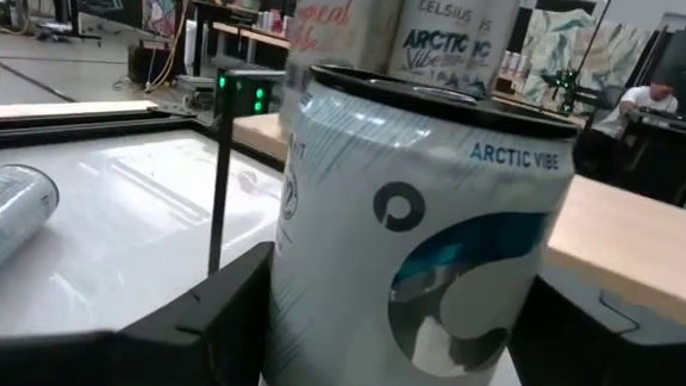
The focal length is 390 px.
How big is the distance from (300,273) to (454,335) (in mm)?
30

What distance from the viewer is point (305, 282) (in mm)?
72

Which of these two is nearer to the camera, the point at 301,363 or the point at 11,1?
the point at 301,363

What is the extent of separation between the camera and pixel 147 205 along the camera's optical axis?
451 millimetres

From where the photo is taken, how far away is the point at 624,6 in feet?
10.856

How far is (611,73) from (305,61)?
133.96 inches

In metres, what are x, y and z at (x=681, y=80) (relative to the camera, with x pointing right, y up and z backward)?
(2.755, 0.914, -3.051)

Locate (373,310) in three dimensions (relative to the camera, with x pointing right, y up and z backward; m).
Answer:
(0.005, -0.021, -0.068)

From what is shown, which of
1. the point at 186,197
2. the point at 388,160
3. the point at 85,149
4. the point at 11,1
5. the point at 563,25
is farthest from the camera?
the point at 11,1

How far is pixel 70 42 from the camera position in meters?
4.580

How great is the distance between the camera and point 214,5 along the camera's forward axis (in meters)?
3.520

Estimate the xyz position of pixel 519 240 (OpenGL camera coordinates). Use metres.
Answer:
(0.030, -0.008, -0.065)

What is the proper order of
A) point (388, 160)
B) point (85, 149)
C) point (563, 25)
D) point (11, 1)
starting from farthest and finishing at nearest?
1. point (11, 1)
2. point (563, 25)
3. point (85, 149)
4. point (388, 160)

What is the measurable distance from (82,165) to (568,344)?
594 millimetres

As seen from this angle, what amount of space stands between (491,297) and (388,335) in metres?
0.020

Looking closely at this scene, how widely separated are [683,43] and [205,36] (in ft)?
13.443

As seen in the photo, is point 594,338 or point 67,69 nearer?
point 594,338

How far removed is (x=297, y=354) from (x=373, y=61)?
0.689 ft

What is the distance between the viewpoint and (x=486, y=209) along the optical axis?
6.1 cm

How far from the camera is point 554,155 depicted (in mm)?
63

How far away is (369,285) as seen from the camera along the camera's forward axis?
0.219 ft

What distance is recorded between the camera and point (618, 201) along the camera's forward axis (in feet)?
1.007

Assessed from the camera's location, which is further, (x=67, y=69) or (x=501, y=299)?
(x=67, y=69)
